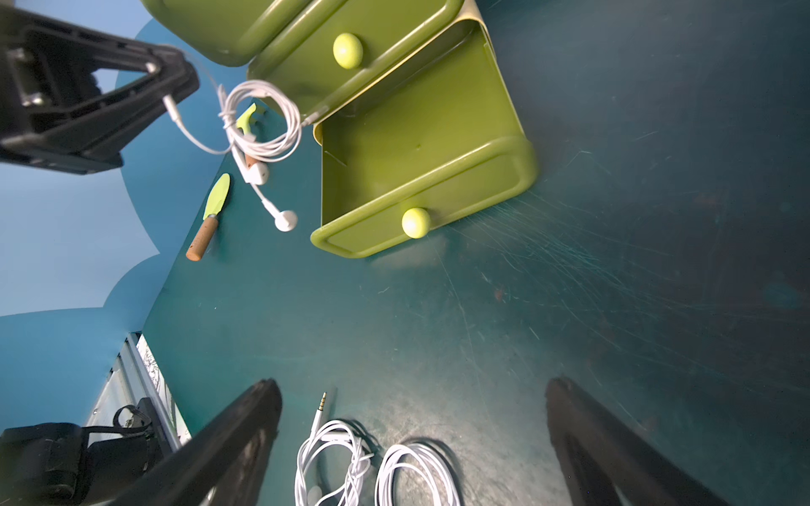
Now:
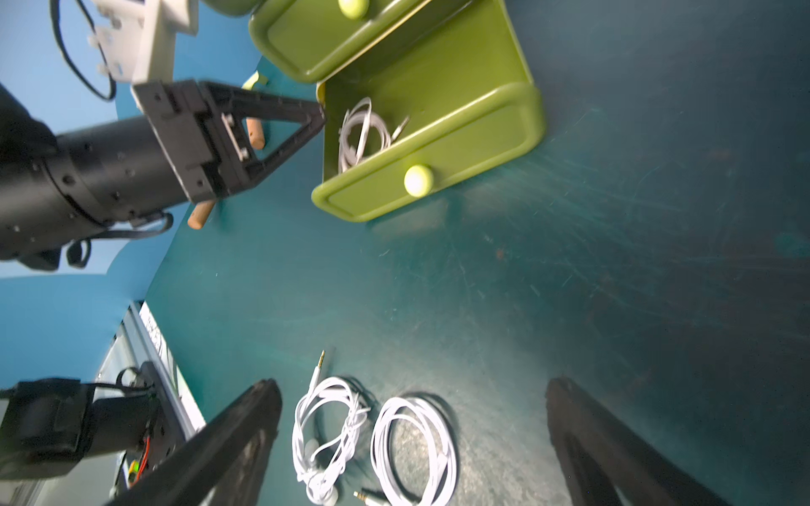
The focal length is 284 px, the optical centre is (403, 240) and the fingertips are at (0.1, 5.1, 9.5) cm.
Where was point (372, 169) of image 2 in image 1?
[370, 213]
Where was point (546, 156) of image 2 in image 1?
[540, 196]
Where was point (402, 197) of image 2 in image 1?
[400, 235]
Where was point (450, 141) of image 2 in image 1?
[446, 186]
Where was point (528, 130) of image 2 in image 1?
[522, 174]
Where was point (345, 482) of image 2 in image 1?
out of view
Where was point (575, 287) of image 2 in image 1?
[573, 331]
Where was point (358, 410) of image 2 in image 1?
[361, 457]
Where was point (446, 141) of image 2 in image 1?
[441, 186]
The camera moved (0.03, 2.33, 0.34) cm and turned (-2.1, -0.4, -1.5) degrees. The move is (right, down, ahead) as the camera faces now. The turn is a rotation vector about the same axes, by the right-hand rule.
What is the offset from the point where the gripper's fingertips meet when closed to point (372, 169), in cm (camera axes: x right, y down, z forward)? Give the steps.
In image 1: (370, 213)
Lens distortion: small, but non-square pixels can throw off triangulation
Depth ≈ 22.5 cm
Right of the camera ≈ -2.5 cm
Down from the camera ≈ -5.2 cm
From the fingertips = (right, down, depth) − fingertips = (-2.5, -5.2, 22.5) − (0.1, 5.1, 9.5) = (-2.6, -10.3, 13.0) cm
If I closed now, would that point be between the fingertips? no
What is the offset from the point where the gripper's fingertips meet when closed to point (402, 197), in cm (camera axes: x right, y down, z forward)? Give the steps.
In image 1: (400, 235)
Lens distortion: small, but non-square pixels can throw off triangulation
Depth ≈ 26.1 cm
Right of the camera ≈ -0.1 cm
Down from the camera ≈ -3.7 cm
From the fingertips = (right, down, depth) − fingertips = (-0.1, -3.7, 26.1) − (0.1, 5.1, 9.5) = (-0.2, -8.8, 16.6) cm
If I closed now, would that point be between the fingertips? no
